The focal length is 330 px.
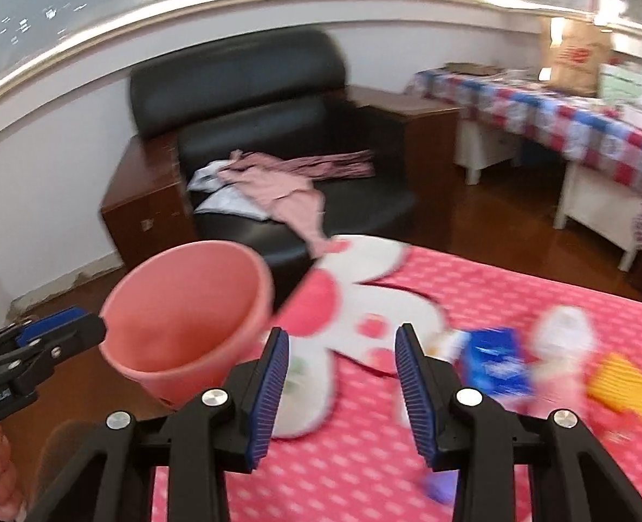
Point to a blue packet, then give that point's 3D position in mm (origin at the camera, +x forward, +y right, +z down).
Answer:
(494,363), at (247, 146, 89)

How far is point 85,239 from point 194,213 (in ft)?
2.659

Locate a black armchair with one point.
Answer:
(275,119)

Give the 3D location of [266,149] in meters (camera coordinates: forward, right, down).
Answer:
(1.059, -0.183, -0.369)

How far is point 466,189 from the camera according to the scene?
4.919ft

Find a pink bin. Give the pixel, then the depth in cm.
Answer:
(188, 325), 48.6 cm

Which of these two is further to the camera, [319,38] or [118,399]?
[319,38]

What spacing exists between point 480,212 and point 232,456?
1.489 m

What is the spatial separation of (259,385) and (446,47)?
6.427 feet

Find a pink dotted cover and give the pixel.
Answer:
[340, 498]

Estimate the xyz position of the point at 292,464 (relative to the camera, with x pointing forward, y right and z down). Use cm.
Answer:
(23.3, -2.5, 16.3)

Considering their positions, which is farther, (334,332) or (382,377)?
(334,332)

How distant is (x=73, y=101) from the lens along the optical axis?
2.977ft

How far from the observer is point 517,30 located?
1.448 m

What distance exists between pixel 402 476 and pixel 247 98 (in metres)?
1.121

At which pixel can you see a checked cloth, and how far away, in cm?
[557,119], 92.0 cm

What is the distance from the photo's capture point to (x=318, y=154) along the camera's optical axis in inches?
44.20

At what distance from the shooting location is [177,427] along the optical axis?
0.219 ft

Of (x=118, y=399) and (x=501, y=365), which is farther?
(x=118, y=399)

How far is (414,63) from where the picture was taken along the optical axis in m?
1.456

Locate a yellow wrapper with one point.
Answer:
(622,385)

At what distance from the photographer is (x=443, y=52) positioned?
147.9cm

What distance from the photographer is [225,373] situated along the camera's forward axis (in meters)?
0.305
